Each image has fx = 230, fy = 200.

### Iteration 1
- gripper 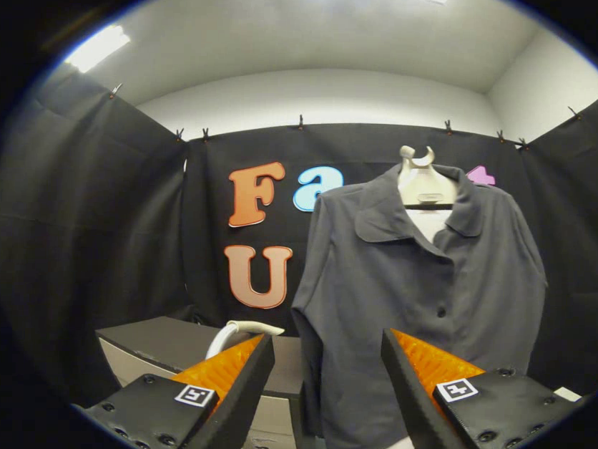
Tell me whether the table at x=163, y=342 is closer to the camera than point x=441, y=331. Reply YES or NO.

NO

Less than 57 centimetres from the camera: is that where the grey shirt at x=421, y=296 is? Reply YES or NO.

YES


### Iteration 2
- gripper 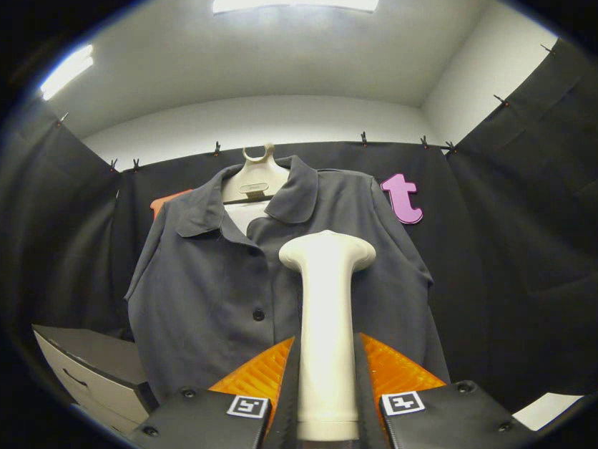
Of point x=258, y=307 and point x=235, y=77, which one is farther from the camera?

point x=235, y=77

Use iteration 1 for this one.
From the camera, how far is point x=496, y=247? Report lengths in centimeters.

31.7


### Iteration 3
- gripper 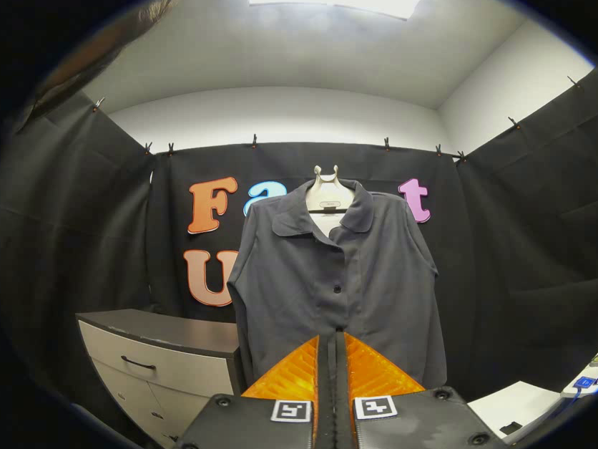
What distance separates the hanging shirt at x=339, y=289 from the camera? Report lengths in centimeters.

49.5

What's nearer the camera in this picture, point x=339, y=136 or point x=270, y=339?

point x=270, y=339


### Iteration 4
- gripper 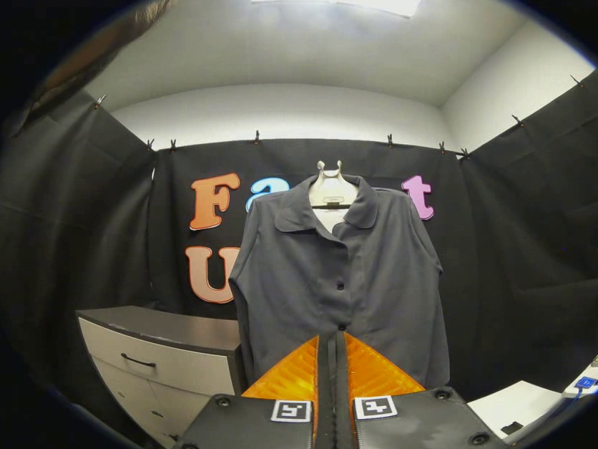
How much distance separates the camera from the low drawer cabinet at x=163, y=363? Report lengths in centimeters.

41.8

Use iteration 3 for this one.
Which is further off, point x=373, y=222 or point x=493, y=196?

point x=493, y=196

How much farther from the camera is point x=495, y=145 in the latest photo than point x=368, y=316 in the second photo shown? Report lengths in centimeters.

72.9

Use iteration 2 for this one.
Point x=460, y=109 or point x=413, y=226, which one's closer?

point x=413, y=226

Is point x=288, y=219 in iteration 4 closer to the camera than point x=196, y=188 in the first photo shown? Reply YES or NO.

YES

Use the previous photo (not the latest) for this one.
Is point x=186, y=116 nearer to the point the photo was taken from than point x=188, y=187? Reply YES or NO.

NO

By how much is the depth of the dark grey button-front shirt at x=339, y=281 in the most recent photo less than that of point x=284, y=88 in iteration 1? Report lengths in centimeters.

142.0

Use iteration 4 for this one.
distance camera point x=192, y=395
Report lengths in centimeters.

39.5

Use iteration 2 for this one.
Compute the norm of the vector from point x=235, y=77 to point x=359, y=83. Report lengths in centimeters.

127.3

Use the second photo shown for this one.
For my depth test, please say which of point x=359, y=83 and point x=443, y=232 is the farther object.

point x=359, y=83

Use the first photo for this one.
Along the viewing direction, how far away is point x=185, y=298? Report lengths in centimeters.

113.4

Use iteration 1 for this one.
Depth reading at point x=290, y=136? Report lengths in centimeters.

120.2

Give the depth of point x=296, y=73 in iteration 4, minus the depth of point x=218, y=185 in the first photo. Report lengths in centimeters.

80.4

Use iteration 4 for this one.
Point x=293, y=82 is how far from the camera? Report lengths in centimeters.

216.4

